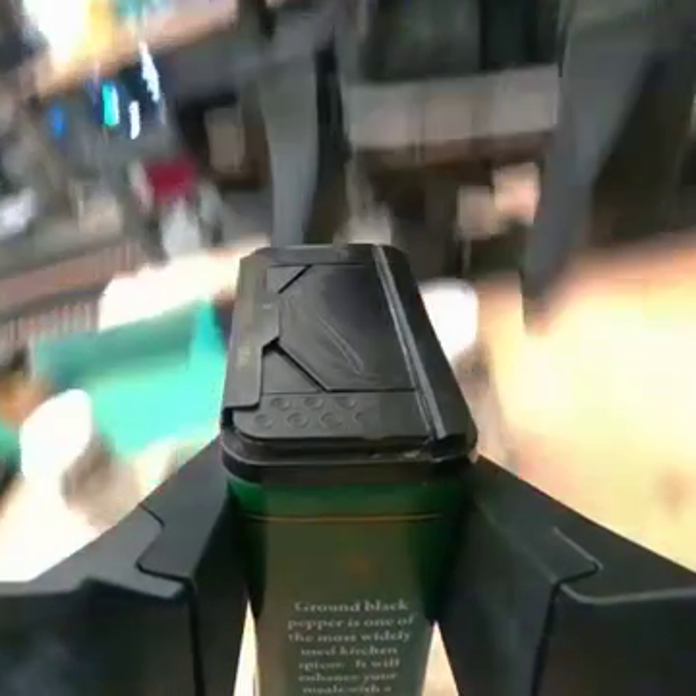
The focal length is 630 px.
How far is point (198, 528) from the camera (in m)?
0.069
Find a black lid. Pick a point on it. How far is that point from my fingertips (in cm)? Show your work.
Where the fingertips would meet: at (333, 463), depth ≈ 11.0 cm
Black lid: at (345, 408), depth ≈ 7.5 cm
Forward = object depth − fingertip depth = 7.5 − 11.0 = -3.5 cm
Right of the fingertips ≈ -0.2 cm
Down from the fingertips ≈ -1.3 cm
Straight-line distance = √(forward² + right² + down²) = √((-3.5)² + (-0.2)² + (-1.3)²) = 3.7 cm
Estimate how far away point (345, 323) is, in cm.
8.9
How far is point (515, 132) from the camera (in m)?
0.186
